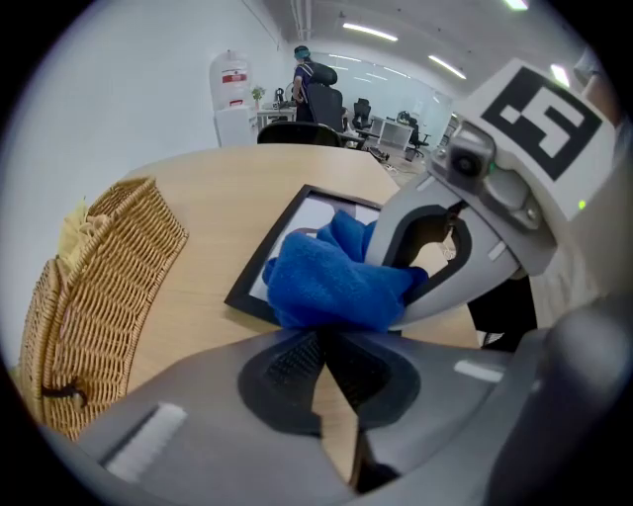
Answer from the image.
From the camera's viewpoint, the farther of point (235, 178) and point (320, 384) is point (235, 178).
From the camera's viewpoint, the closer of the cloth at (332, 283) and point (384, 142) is the cloth at (332, 283).
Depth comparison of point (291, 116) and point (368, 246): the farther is point (291, 116).
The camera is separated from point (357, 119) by 114.6 inches.
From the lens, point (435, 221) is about 3.3 inches away.
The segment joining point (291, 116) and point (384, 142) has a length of 119.9 inches.
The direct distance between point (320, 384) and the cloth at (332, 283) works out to 3.5 inches.
